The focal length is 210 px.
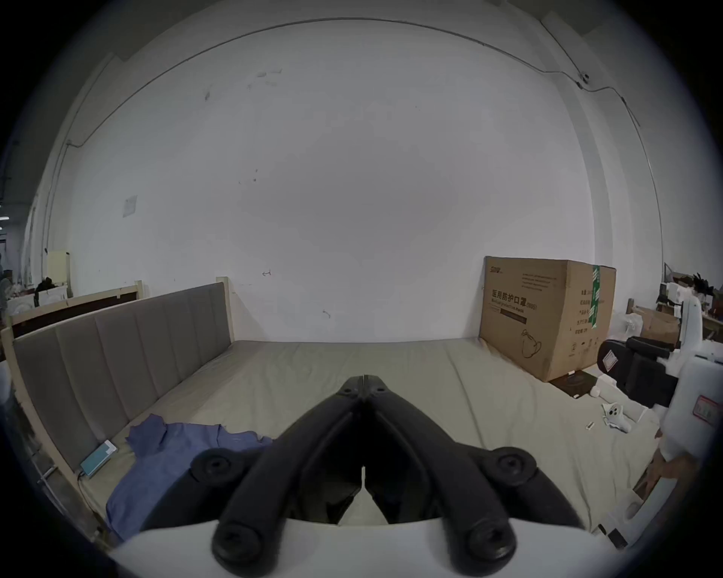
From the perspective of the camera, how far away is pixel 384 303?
45.58 inches

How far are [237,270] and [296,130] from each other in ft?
2.944

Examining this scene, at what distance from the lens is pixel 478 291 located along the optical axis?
1.172 meters

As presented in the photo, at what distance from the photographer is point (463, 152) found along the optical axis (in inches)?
40.67

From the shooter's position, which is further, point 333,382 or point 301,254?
point 301,254

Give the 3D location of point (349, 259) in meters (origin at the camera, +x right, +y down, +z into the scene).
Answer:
(-0.066, -0.159, 1.116)

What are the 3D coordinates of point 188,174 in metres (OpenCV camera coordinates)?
(-1.164, -0.776, 0.981)

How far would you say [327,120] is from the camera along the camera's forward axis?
98.5cm

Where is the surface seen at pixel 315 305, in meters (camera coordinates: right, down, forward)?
(-0.251, 0.086, 1.145)

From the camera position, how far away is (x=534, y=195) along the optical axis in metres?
1.078

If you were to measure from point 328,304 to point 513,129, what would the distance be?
1787 mm

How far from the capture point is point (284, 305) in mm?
1138

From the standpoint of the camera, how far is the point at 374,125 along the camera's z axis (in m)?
1.000

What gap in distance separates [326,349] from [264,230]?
2.378ft

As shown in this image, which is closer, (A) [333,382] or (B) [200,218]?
(A) [333,382]

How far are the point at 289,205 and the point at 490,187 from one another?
3.933ft

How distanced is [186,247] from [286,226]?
72.0 centimetres

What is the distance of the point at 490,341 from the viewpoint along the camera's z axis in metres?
1.067

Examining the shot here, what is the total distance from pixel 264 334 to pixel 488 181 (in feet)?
5.401

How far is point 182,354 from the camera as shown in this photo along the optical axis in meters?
0.652

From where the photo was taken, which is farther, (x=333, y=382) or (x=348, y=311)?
(x=348, y=311)
